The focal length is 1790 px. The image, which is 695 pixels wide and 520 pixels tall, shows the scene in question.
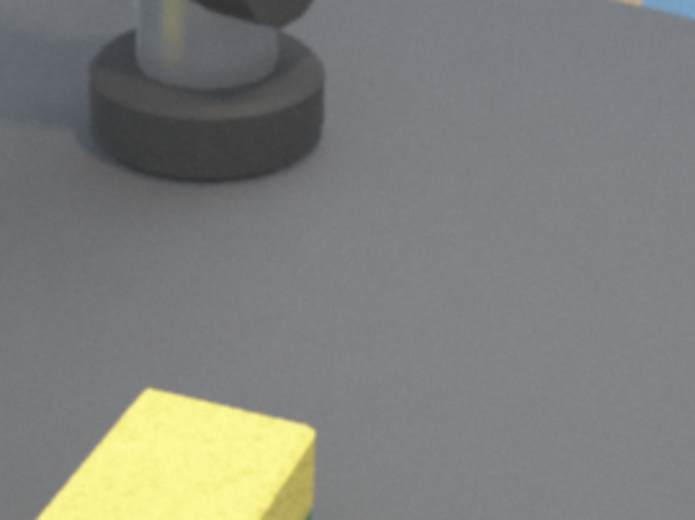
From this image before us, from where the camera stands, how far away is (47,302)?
662 mm

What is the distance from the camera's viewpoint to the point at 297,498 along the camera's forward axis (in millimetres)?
532

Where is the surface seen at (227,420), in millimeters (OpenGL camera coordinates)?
(-36, -48, -537)

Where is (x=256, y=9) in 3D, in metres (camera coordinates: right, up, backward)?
(-0.036, 0.099, -0.712)

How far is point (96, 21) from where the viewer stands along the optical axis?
0.893 metres

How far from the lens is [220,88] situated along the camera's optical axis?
0.746 metres

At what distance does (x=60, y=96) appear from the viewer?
2.677 ft

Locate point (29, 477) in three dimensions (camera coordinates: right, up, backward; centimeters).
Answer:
(-10.0, -6.8, -57.0)

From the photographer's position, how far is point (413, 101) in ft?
2.707

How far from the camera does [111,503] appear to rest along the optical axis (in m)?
0.501

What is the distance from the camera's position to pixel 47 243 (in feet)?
2.296

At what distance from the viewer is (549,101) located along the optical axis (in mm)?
830
